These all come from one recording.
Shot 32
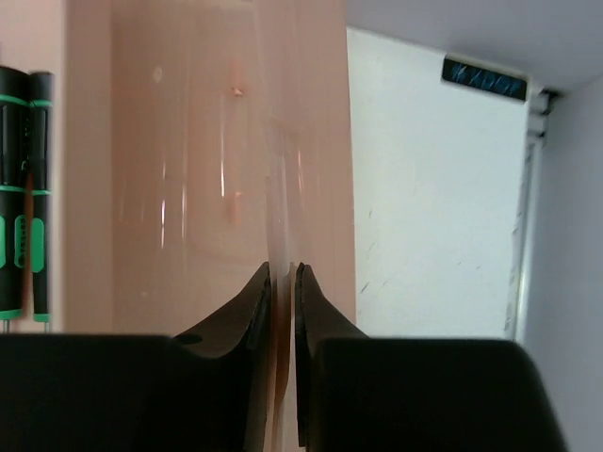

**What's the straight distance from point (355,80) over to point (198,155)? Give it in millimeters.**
approx. 213 mm

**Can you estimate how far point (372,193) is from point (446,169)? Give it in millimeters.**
approx. 92 mm

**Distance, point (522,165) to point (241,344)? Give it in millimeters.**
approx. 461 mm

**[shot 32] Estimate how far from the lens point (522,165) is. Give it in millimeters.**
approx. 430 mm

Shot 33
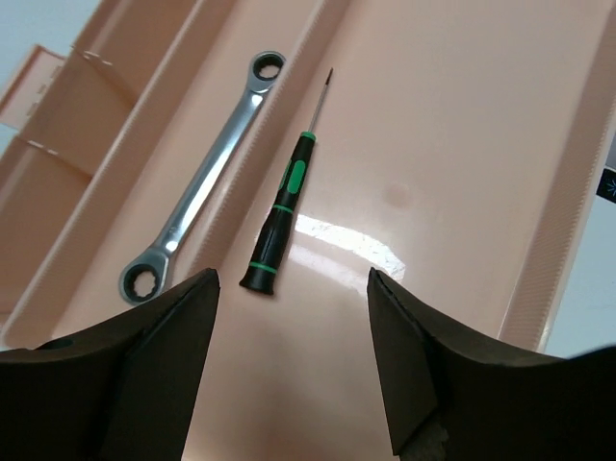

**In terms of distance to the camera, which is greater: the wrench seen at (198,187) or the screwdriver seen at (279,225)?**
the wrench

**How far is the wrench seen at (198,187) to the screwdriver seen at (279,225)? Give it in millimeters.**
approx. 110 mm

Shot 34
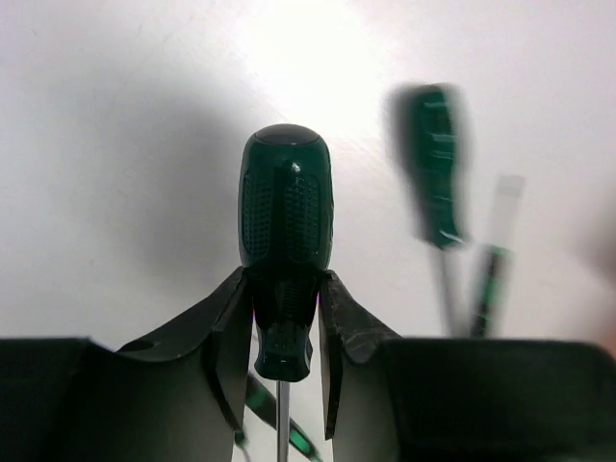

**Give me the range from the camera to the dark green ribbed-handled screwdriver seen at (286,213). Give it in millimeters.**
approx. 116 mm

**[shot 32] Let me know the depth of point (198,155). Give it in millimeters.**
approx. 305 mm

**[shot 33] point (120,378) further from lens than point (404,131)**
no

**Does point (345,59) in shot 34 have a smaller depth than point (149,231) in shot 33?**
yes

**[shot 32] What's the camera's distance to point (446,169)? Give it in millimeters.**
approx. 416 mm

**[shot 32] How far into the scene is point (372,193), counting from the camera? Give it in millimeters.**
approx. 403 mm

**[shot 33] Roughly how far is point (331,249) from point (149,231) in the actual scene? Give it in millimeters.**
approx. 156 mm

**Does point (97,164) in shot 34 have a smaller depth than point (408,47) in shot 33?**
yes

